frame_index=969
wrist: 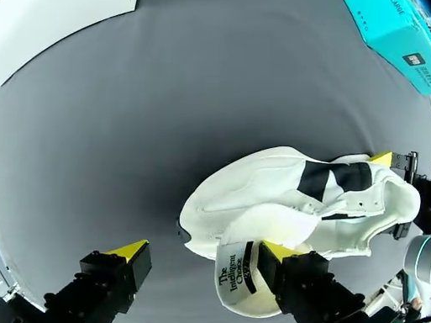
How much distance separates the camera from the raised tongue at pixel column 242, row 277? 9.7 centimeters.
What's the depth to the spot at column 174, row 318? Close to 21.5 centimeters.
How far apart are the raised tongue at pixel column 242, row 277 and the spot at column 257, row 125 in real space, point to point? 14.9 centimeters or so.
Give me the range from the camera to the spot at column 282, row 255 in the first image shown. The depth is 8.0 centimeters.
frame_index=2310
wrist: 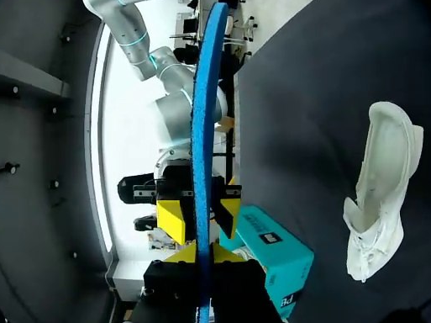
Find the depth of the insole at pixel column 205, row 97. Roughly 6.8 centimeters from the viewpoint.
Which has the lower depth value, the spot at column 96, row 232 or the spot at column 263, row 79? The closer one is the spot at column 263, row 79.
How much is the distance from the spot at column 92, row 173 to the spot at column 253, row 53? Somewhere around 317.5 centimeters.
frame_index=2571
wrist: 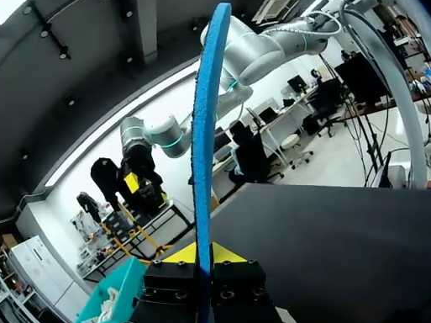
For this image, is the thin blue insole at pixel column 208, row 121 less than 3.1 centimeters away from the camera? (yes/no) no
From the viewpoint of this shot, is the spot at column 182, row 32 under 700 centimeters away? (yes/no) yes
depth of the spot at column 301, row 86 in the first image The spot at column 301, row 86 in the first image sits about 18.8 centimeters away.
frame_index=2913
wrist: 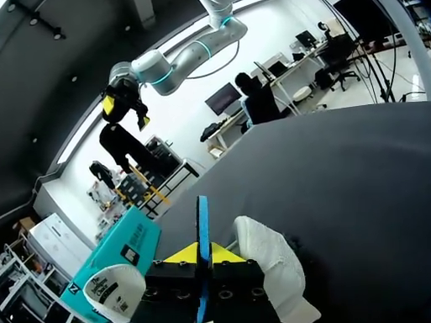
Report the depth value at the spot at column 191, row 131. The camera is 310.7 centimeters from the spot at column 191, row 131.
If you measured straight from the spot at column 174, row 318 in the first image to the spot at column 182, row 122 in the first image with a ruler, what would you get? I get 31.9 centimeters.
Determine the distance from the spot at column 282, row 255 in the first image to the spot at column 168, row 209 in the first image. About 14.3 centimeters apart.
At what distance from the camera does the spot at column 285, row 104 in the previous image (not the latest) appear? Looks like 357.2 centimeters.
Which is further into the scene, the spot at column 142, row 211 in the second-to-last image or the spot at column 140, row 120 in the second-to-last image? The farther one is the spot at column 142, row 211 in the second-to-last image.
